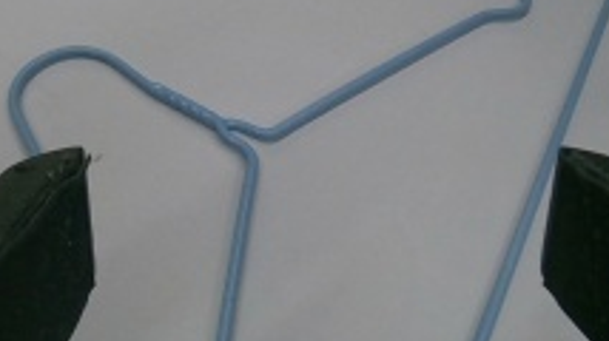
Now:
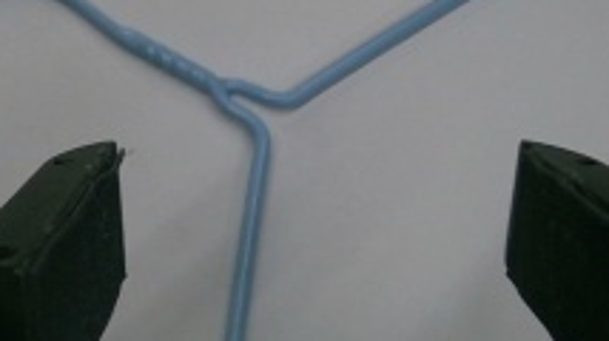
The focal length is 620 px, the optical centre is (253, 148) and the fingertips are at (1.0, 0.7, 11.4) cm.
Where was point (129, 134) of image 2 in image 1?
[153, 162]
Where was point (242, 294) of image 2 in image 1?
[231, 296]
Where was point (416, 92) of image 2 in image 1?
[371, 131]
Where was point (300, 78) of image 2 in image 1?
[282, 118]
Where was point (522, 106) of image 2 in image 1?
[451, 146]
